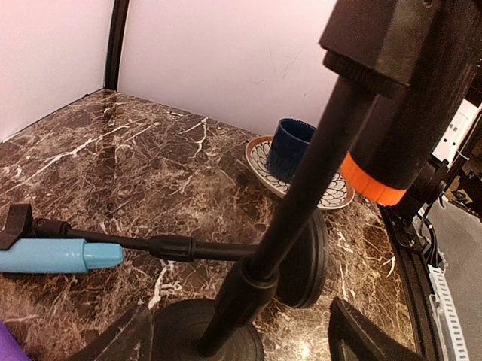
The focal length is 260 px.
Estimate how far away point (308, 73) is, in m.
0.552
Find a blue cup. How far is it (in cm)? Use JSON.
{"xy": [282, 153], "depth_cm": 41.0}
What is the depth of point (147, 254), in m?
0.265
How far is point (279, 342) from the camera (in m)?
0.219
